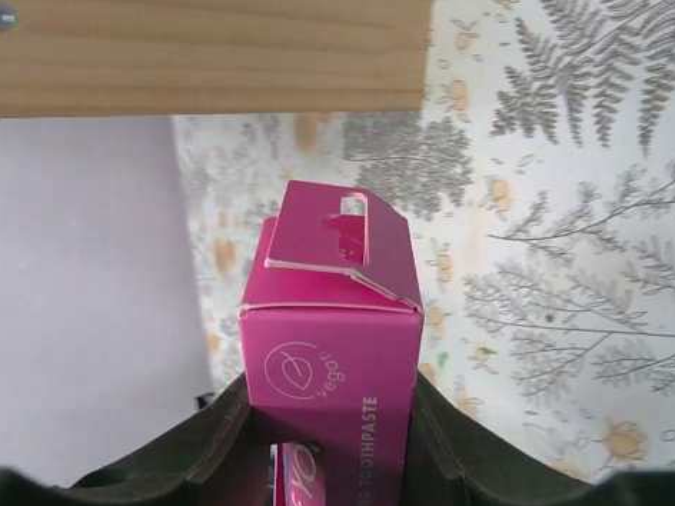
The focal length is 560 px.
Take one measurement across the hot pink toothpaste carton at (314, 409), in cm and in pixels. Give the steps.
True size ≈ 3.0 cm
Edge pixels: (255, 409), (409, 409)
Apparent size = 409 − 255 = 154 px
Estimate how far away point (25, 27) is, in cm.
21.4
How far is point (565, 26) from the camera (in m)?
0.24
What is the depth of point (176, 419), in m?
0.86
